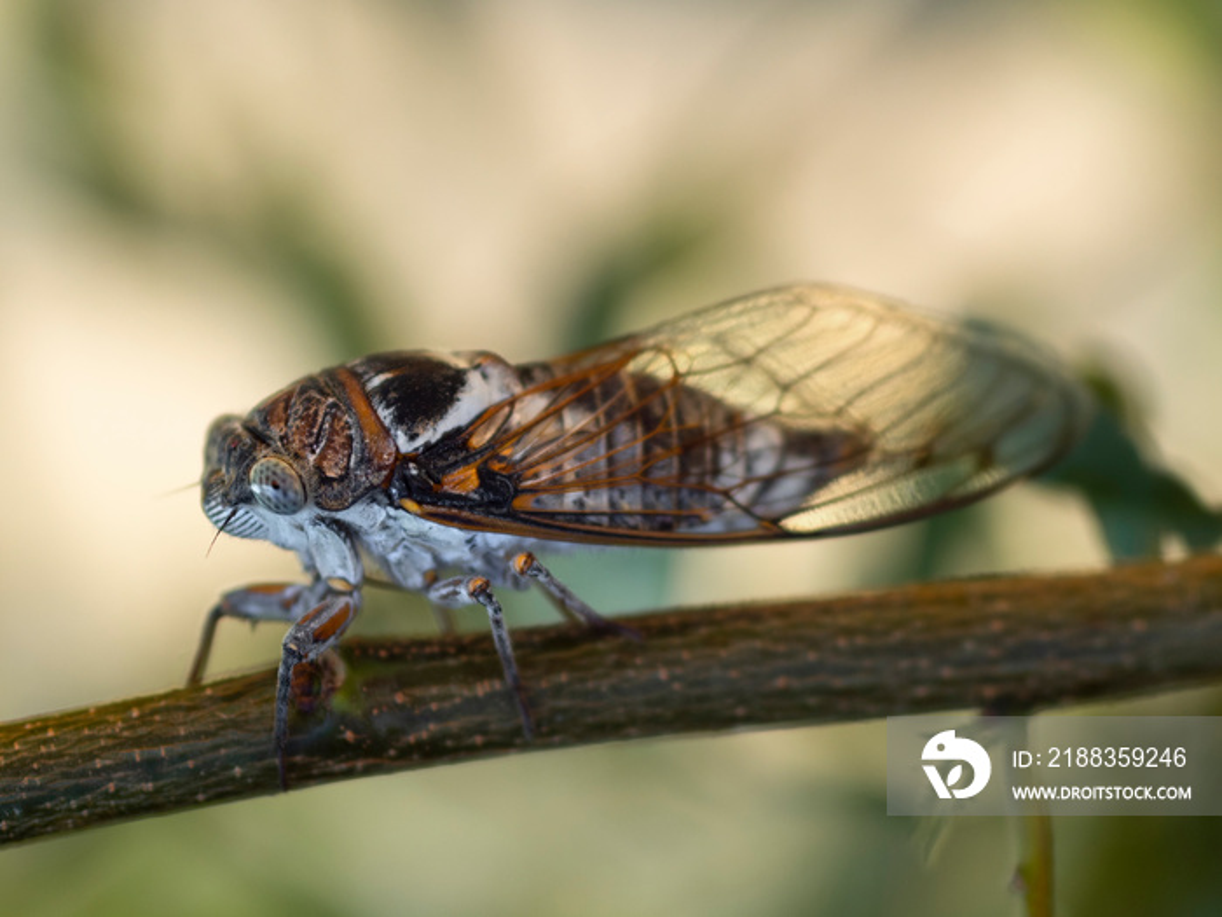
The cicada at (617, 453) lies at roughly 7.2 centimetres from the camera.
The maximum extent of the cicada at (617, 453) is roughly 4.0 centimetres.
